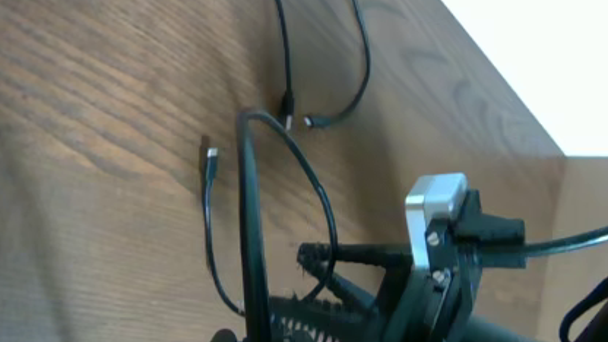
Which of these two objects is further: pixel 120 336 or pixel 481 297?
pixel 481 297

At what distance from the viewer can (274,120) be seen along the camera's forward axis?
42.4 cm

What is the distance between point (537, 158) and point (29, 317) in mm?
924

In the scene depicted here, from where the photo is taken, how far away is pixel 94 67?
305 mm

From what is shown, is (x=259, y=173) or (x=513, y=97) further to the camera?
(x=513, y=97)

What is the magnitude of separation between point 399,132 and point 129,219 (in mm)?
360

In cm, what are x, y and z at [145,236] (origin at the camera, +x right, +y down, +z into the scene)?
(-11.7, 4.8, 33.8)

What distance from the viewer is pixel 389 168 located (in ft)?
1.875

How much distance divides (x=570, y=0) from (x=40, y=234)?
616mm

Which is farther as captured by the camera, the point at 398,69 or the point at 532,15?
the point at 532,15

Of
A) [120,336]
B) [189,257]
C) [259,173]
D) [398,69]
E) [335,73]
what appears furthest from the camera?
[398,69]

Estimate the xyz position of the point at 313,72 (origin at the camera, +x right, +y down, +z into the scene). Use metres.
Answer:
(0.008, -0.095, 0.465)

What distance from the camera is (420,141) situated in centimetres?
62.2

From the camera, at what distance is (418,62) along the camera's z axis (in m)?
0.607

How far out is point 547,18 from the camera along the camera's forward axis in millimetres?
629

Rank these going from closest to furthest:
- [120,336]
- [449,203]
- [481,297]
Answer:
[449,203] → [120,336] → [481,297]

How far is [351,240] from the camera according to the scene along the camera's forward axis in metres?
0.525

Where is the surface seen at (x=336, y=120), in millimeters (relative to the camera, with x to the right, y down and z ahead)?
(32, -51, 493)

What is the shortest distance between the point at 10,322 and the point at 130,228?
0.095 metres

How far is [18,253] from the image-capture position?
274 millimetres

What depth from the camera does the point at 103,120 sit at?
0.311 metres

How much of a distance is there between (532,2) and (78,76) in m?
0.542

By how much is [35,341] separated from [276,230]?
0.219 meters
